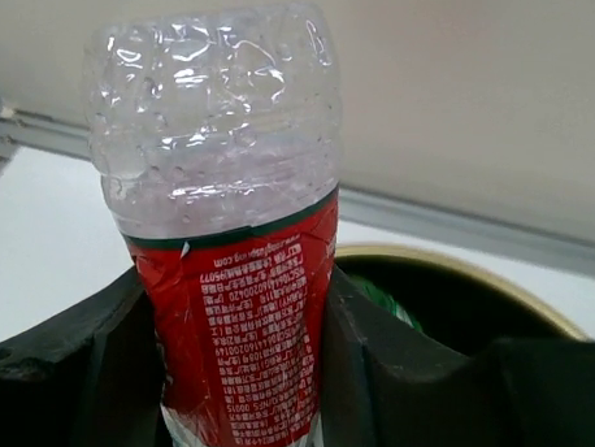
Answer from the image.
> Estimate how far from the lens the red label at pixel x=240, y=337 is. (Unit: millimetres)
About 115 mm from the camera.
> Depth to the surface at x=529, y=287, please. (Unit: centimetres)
54.0 cm, roughly.
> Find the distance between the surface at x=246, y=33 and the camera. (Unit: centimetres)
The camera is 11.7 cm from the surface at x=246, y=33.
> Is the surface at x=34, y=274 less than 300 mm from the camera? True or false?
False.
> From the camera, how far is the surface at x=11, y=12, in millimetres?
Somewhere near 507 mm.
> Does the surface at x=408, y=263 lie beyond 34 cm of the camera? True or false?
False.
